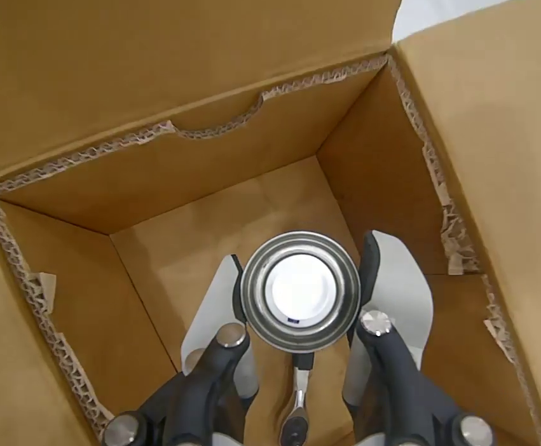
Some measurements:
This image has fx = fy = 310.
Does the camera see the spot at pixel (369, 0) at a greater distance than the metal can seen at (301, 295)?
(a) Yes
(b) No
(a)
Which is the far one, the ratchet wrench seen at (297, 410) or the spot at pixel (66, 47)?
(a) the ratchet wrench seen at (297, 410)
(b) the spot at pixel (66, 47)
(a)
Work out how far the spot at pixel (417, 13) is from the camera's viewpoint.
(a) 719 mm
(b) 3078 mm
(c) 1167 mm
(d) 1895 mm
(c)
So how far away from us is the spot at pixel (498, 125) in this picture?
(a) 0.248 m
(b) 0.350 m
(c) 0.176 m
(c)
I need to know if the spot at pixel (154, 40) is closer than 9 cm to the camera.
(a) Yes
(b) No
(b)
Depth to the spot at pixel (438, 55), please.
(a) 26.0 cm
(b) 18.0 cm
(b)
